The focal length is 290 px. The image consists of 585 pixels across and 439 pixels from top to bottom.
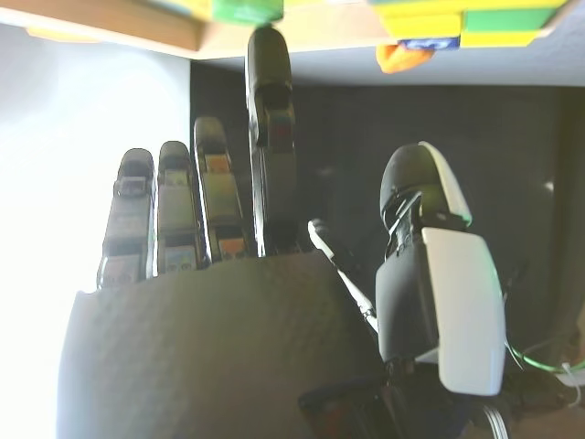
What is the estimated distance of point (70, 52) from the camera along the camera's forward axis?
291 millimetres

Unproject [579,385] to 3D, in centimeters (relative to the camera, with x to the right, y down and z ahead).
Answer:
(37.8, 19.9, 35.7)

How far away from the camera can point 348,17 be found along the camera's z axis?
16.4cm

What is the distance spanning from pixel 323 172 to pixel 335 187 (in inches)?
1.55

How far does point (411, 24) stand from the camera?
0.11 m

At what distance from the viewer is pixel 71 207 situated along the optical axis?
1.104ft

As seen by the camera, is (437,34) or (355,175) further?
(355,175)

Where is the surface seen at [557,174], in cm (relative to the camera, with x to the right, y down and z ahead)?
(46.8, -10.9, 49.4)

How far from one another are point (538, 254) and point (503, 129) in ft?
0.81

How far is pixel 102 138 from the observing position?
1.119 ft

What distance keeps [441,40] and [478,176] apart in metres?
0.49

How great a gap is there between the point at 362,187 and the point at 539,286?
39.8cm

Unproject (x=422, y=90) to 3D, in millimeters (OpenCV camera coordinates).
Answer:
(237, -270, 530)

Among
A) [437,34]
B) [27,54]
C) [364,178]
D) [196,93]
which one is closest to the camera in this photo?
[437,34]

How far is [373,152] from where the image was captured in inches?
23.06

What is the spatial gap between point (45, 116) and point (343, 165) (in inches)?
18.90

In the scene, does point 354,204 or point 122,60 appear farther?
point 354,204

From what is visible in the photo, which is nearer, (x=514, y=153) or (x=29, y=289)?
(x=29, y=289)

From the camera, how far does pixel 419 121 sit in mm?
548

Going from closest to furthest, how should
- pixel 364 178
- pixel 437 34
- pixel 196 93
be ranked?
pixel 437 34
pixel 196 93
pixel 364 178

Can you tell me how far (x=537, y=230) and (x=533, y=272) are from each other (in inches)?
3.18

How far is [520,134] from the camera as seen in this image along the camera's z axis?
49.4cm

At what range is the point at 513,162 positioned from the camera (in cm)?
51.2
